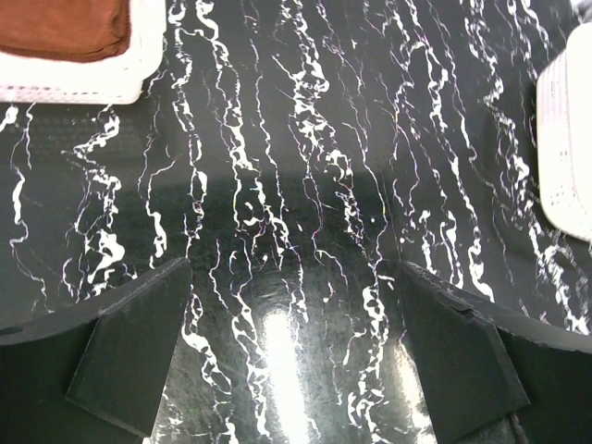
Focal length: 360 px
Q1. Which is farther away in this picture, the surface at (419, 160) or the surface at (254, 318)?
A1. The surface at (419, 160).

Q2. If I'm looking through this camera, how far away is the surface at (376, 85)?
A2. 21.4 in.

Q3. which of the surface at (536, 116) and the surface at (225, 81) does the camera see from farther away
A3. The surface at (536, 116).

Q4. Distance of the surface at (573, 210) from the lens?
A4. 19.8 in.

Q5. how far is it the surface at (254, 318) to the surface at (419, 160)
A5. 12.8 in.

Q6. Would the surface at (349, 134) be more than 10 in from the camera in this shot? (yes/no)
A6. Yes.

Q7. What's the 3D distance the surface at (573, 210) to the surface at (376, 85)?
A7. 13.1 in.

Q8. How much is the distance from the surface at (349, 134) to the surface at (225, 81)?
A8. 7.3 in.

